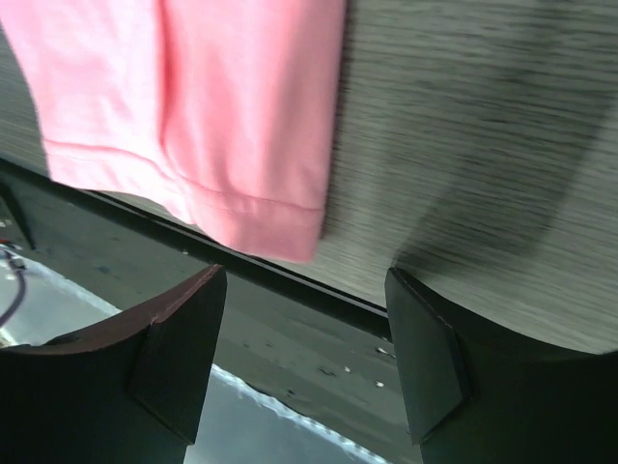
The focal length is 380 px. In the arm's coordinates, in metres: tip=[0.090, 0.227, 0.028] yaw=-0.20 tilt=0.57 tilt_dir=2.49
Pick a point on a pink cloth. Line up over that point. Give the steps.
Pink cloth: pixel (189, 105)
Where the gripper would land: (325, 252)
Error right in the picture ≈ -0.051 m
Error up in the picture ≈ 0.058 m
Picture right, in the arm's axes = (cos(yaw), sin(yaw)) = (cos(-0.20), sin(-0.20)) = (0.980, -0.199)
Picture up, in the arm's axes = (-sin(yaw), cos(yaw)) = (0.199, 0.980)
Move = error right * picture right + error up * picture up = -0.051 * (0.980, -0.199) + 0.058 * (0.199, 0.980) = (-0.038, 0.067) m
Goal = tip + move = (0.090, 0.227) + (-0.038, 0.067) = (0.052, 0.294) m
Distance to move = sqrt((-0.038)^2 + 0.067^2) = 0.077 m
Lined up to begin with (within 0.02 m)? 0.077 >= 0.02, so no
